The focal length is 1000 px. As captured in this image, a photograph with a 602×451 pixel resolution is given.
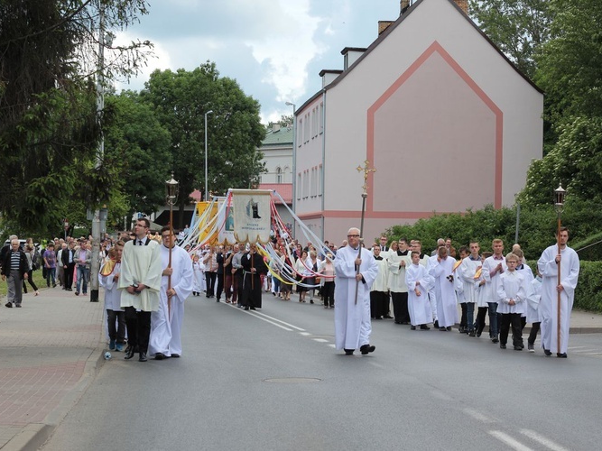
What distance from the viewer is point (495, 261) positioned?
1892cm

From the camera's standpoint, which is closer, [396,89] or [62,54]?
[62,54]

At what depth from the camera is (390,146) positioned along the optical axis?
2043 inches

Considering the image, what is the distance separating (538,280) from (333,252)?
1660cm

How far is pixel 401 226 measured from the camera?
138 feet

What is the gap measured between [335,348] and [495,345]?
3.06 metres

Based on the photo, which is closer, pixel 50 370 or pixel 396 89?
pixel 50 370

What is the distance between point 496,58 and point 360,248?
129 ft

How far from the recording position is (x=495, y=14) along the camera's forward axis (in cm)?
5980

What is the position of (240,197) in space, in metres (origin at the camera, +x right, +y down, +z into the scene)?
(-2.06, -0.97, 34.15)

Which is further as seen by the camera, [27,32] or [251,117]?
[251,117]

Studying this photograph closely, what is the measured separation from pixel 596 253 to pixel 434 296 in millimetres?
12194

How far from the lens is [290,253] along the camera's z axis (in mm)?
34974

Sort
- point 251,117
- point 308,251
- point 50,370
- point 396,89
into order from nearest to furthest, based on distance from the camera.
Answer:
point 50,370
point 308,251
point 396,89
point 251,117

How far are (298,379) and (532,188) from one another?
107ft

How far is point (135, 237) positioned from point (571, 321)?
11.8 metres

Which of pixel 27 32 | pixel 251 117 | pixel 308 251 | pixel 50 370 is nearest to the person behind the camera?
pixel 50 370

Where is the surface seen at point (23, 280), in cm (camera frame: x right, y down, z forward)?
(-746, 146, 2692)

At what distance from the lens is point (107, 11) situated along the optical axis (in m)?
16.2

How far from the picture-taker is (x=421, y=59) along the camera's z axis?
51506 millimetres

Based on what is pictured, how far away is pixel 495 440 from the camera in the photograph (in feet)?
26.8

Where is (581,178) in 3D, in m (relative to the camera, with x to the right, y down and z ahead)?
(11.33, -1.91, 40.27)

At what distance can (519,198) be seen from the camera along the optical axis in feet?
143
